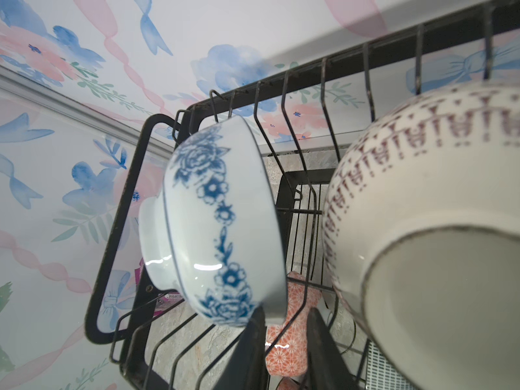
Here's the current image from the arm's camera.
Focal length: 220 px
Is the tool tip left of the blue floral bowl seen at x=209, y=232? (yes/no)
No.

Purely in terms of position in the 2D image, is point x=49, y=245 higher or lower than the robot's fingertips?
Higher.

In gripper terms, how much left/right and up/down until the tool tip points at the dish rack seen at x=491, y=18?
Right: 8.5 centimetres, then up: 10.9 centimetres.

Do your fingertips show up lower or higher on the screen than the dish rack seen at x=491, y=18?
Lower.

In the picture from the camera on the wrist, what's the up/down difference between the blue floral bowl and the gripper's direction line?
Up: 3.7 centimetres.

